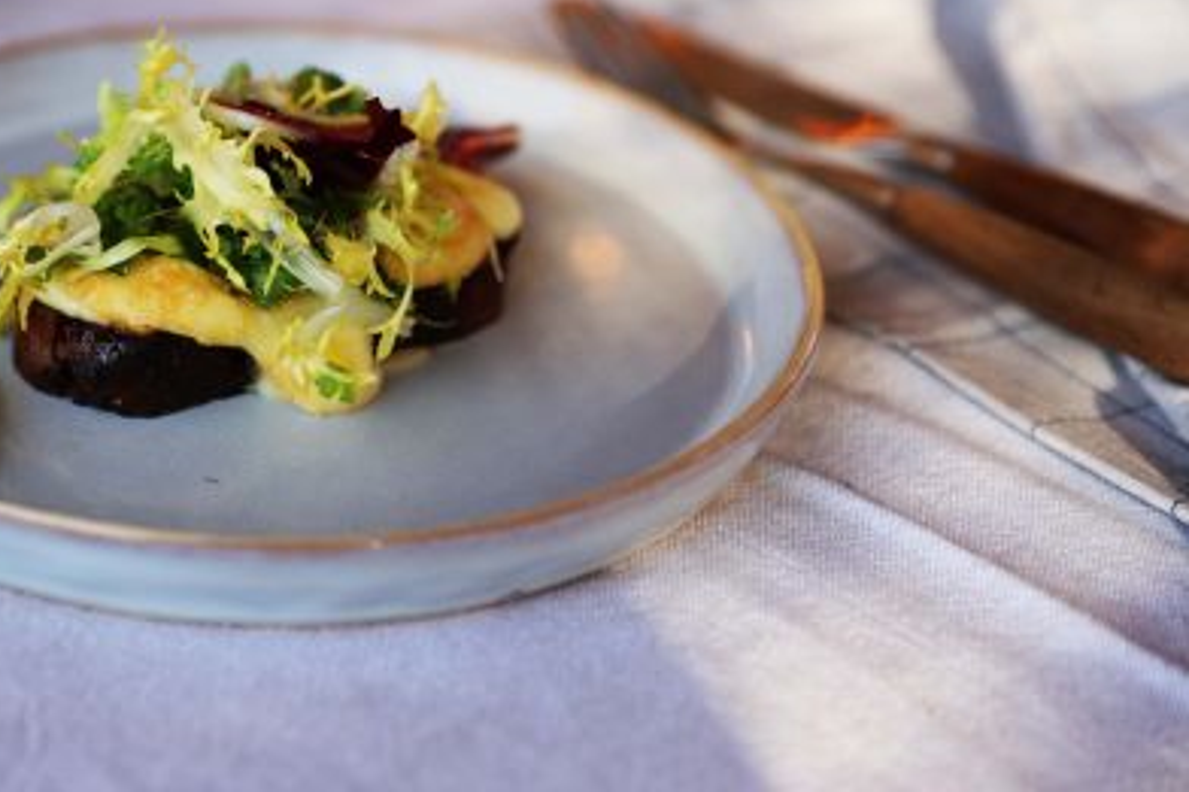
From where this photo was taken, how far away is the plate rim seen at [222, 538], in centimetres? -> Looks like 51.2 centimetres.
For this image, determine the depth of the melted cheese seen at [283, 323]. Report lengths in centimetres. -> It's roughly 57.7 centimetres from the lens.
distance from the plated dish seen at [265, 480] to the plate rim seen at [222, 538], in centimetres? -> Estimated: 5.0 centimetres.
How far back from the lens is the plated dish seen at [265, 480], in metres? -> 0.561 metres or so.
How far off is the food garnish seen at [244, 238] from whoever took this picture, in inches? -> Roughly 22.9 inches from the viewpoint.
